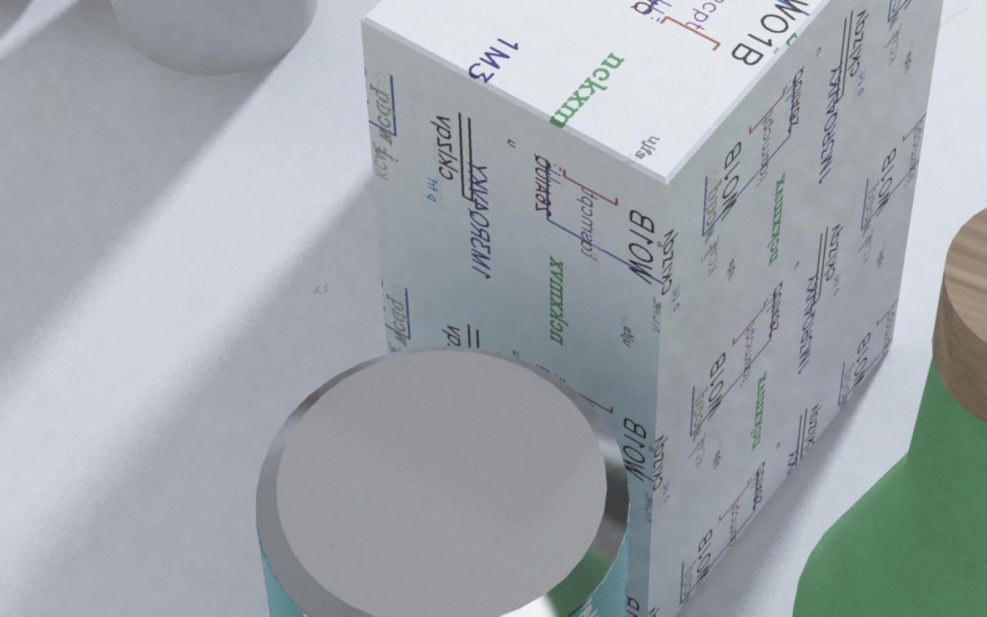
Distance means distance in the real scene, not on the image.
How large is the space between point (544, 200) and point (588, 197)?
1.3 centimetres

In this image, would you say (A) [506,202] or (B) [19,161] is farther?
(B) [19,161]

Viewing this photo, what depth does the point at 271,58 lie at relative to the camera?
0.74 m

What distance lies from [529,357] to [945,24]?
213 millimetres

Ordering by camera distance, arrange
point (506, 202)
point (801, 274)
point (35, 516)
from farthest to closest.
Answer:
point (35, 516) → point (801, 274) → point (506, 202)

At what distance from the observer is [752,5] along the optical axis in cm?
53.3

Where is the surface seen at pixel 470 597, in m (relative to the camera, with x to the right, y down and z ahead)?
(-0.004, 0.049, 0.505)

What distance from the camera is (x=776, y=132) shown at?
1.788 feet

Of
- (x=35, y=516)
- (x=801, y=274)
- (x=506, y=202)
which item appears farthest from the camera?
(x=35, y=516)

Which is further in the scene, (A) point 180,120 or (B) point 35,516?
(A) point 180,120

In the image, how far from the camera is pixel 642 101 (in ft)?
1.71

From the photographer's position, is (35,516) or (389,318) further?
(35,516)

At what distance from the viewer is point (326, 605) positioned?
19.93 inches

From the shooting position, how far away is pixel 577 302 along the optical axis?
0.56m

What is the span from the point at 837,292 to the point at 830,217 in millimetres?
33

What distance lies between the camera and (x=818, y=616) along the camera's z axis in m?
0.47

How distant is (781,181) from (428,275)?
0.239 ft

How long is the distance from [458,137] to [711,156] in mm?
49

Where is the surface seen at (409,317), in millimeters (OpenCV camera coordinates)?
(-17, 2, 599)

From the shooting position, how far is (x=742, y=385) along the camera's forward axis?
0.60 m

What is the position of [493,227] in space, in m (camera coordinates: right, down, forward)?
(0.000, -0.015, 0.555)

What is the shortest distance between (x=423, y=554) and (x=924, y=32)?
160mm

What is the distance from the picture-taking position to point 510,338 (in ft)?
1.90
